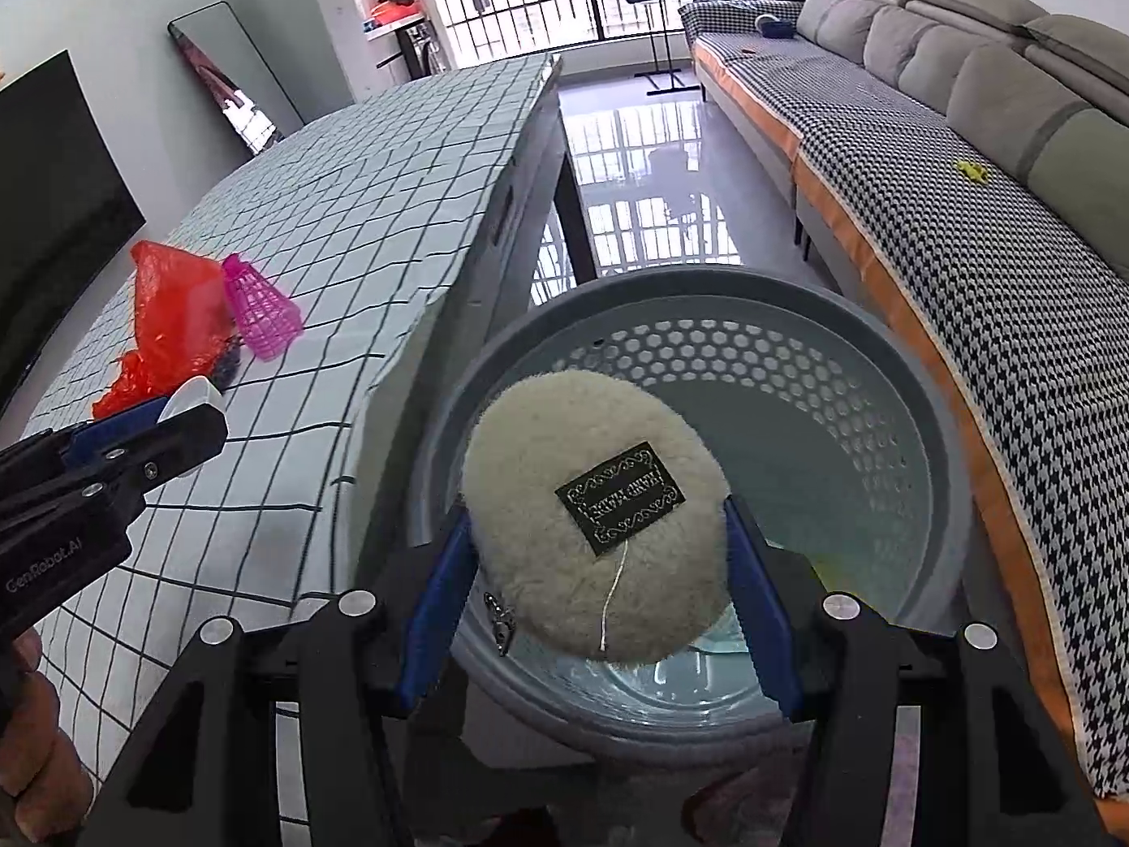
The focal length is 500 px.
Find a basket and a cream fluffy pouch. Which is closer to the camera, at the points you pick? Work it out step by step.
Basket: at (881, 343), depth ≈ 23.4 cm
Cream fluffy pouch: at (564, 489), depth ≈ 10.1 cm
Depths: 10.1 < 23.4
Closer to the camera: cream fluffy pouch
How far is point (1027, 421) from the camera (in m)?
0.450
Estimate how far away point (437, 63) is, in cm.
281.9
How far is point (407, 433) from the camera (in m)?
0.234
